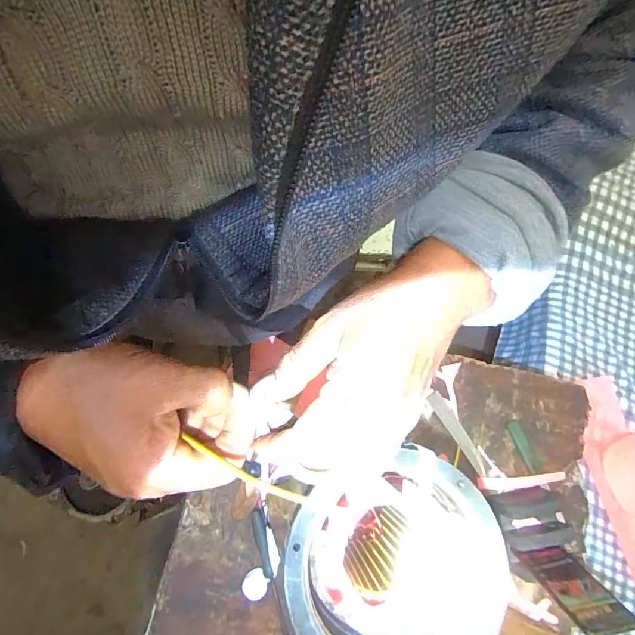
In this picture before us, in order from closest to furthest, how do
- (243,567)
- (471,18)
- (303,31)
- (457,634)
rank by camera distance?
1. (303,31)
2. (471,18)
3. (457,634)
4. (243,567)

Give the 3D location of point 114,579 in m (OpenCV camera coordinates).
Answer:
(-0.641, 0.826, 1.188)

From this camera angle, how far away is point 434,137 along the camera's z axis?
0.528ft

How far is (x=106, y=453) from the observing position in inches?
7.23

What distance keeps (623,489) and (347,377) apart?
3.589 feet

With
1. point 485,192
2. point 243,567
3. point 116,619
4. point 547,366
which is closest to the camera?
point 485,192

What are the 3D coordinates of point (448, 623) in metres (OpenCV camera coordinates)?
(0.129, 0.303, 0.375)

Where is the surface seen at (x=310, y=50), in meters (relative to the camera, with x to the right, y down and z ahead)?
(-0.002, -0.065, 0.093)

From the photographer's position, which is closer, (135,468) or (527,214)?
(135,468)

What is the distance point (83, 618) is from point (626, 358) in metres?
1.689

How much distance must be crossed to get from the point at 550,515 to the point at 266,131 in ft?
2.754

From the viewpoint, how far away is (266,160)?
0.111 m

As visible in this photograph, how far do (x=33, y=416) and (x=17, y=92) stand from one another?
5.54 inches

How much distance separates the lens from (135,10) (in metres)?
0.137

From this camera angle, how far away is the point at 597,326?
1.055 m

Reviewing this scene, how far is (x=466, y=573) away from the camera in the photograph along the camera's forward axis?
0.385 meters

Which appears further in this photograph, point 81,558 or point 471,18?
point 81,558

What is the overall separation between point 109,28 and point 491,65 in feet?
0.475

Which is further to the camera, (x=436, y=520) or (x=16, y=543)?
(x=16, y=543)

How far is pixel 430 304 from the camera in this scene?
0.221m

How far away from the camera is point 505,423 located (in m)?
0.754

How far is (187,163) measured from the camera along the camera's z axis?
212 mm

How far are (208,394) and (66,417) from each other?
67 mm
